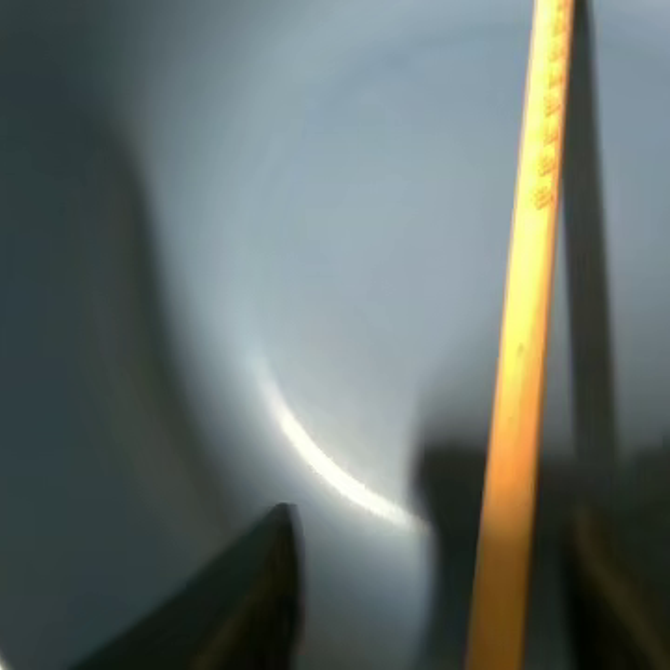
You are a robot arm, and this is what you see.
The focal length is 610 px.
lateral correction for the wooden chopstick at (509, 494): Right by 0.5 in.
